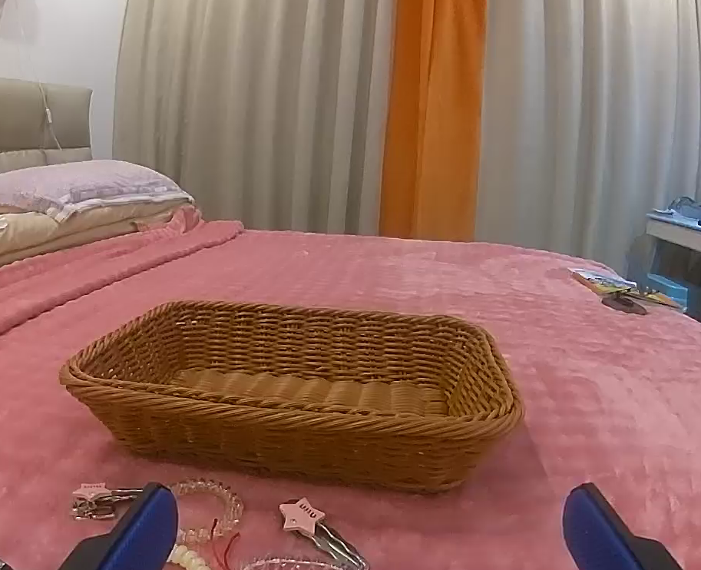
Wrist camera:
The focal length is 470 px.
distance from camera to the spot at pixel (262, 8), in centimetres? 195.6 centimetres
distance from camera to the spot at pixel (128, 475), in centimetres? 25.7 centimetres
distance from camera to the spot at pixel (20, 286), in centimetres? 68.5 centimetres
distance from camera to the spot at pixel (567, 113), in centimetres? 188.0 centimetres
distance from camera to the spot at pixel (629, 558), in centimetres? 6.7 centimetres
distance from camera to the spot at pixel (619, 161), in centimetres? 188.3 centimetres
